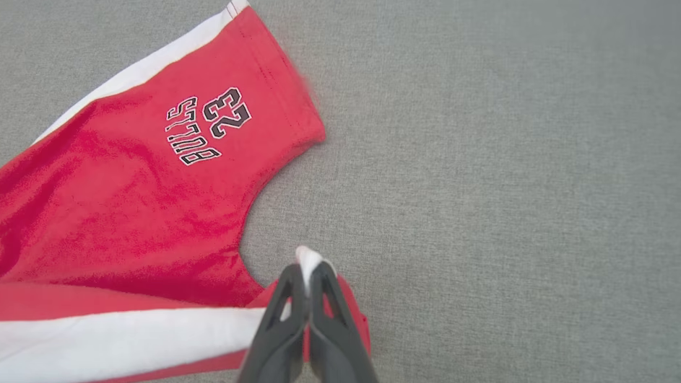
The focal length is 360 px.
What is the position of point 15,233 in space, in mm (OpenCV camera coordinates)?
(-236, 30, 230)

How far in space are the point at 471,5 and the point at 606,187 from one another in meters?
0.156

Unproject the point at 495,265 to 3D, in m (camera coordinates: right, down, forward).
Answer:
(0.084, 0.041, 0.203)

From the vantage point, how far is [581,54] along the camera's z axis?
0.253m

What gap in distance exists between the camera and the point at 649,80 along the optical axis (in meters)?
0.241

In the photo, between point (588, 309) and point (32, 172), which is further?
point (32, 172)

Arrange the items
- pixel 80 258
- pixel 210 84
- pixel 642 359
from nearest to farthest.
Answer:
pixel 642 359
pixel 80 258
pixel 210 84

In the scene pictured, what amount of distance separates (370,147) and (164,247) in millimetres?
148

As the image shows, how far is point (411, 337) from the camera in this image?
0.635 feet

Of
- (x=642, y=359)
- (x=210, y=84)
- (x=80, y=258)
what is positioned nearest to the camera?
(x=642, y=359)

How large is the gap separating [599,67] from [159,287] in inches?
12.33

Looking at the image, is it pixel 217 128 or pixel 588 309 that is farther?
pixel 217 128

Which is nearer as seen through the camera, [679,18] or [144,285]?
[144,285]

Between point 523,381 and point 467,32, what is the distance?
223 millimetres

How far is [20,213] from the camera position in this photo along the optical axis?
230 millimetres

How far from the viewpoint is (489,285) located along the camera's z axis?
7.88 inches

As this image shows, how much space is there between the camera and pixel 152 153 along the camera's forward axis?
0.794 feet

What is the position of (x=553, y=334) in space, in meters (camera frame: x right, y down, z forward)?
(0.108, 0.073, 0.190)

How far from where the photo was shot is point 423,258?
207mm

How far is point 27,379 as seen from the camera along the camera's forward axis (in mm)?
129

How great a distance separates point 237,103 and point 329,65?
71 millimetres

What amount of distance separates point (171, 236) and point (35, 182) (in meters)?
0.127

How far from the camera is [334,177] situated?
0.227m
